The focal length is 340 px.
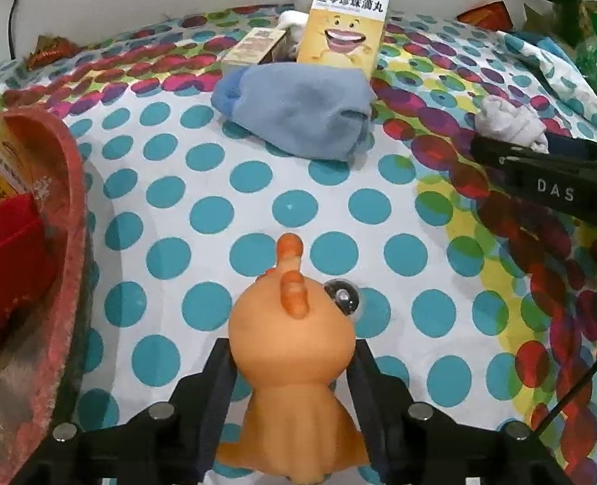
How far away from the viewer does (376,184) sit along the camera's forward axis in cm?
19.0

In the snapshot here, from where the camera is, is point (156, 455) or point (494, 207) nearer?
point (156, 455)

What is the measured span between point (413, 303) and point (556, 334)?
9.5 centimetres

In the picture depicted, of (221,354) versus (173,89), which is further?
(173,89)

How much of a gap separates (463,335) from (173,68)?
0.964 feet

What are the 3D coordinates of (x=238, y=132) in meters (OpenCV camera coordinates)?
(-0.039, -0.072, 0.209)

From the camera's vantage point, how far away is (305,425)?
91 millimetres

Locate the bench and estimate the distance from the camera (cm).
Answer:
(296, 208), 18.0 cm

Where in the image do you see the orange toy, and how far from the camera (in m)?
(291, 372), 0.096 m

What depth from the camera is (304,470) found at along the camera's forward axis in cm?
8.4

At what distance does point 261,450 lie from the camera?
90 millimetres

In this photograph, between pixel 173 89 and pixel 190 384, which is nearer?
pixel 190 384

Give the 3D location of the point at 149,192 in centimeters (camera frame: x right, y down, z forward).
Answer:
(-8.8, -3.0, 18.3)

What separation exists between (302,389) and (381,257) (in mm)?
90

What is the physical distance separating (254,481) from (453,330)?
0.378 ft

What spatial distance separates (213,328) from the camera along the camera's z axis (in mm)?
146

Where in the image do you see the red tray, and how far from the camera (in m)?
(72, 186), 0.137 m

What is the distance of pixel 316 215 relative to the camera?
17.8 cm

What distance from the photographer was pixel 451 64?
272mm

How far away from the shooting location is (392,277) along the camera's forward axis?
162mm
